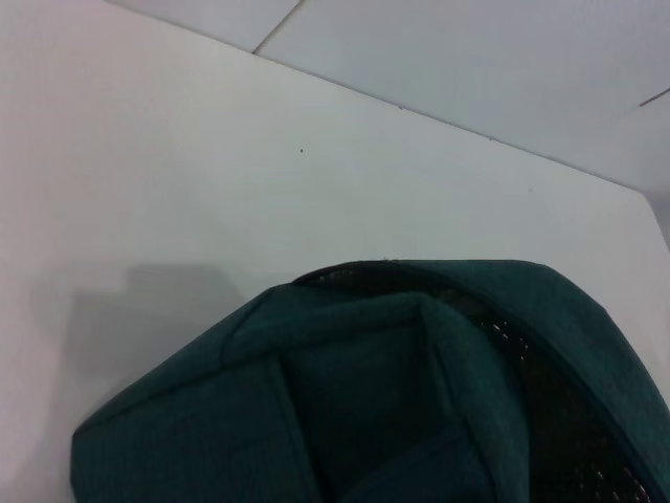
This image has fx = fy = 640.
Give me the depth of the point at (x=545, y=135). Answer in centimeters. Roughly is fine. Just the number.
64
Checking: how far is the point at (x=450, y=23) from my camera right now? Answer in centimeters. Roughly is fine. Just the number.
44
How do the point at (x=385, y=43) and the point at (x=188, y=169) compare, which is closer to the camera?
point at (x=188, y=169)
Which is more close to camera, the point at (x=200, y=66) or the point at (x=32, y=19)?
point at (x=32, y=19)
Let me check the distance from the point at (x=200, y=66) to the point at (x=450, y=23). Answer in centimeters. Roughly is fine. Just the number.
18
